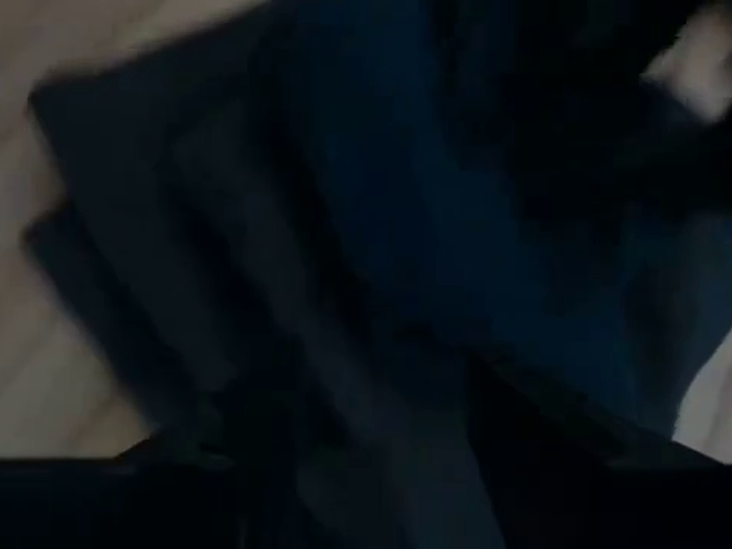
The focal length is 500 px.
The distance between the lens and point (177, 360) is 7.2 inches.
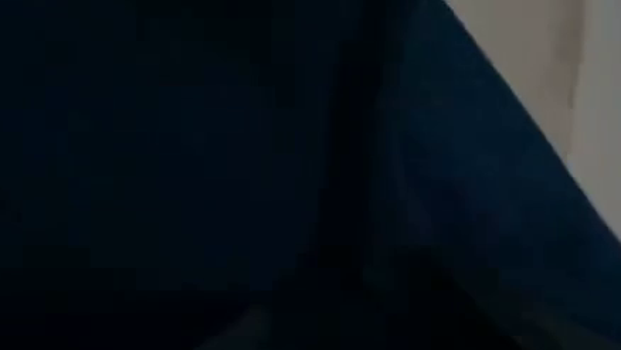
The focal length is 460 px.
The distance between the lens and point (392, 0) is 5.3 inches.
